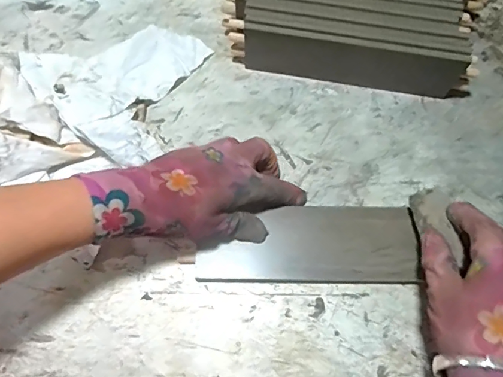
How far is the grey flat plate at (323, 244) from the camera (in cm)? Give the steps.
Endpoints: (196, 254), (419, 254)
Physical size ≈ 19.9 cm
Size in the image = 419 − 196 = 223 px
Focal length ≈ 440 px
Depth = focal length × physical size / size in the image = 440 × 19.9 / 223 = 39.3 cm
